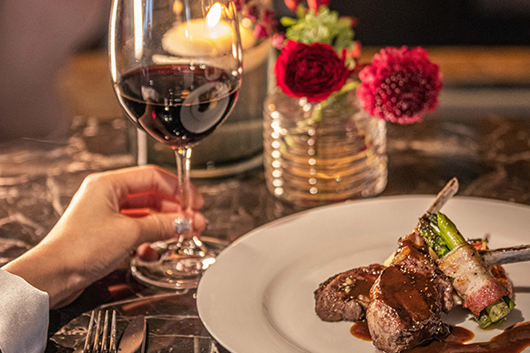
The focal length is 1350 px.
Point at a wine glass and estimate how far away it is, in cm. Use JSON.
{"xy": [175, 68], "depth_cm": 83.6}
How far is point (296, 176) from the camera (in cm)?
98.3
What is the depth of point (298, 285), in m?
0.848
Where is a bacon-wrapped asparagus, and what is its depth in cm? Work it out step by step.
Position in the image: (466, 270)
Endpoints: (426, 216), (501, 318)
Apparent size = √((501 − 426)² + (318 − 216)²) = 127 px
True size ≈ 7.5 cm
Depth = focal length × true size ÷ apparent size = 1350 × 7.5 ÷ 127 = 79.7 cm
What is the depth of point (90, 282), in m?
0.858
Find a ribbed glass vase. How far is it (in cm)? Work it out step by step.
Position in the image: (322, 149)
Endpoints: (264, 135), (386, 166)
Apparent size = √((386 − 264)² + (166 − 135)²) = 126 px
True size ≈ 9.1 cm
Depth = focal length × true size ÷ apparent size = 1350 × 9.1 ÷ 126 = 97.5 cm
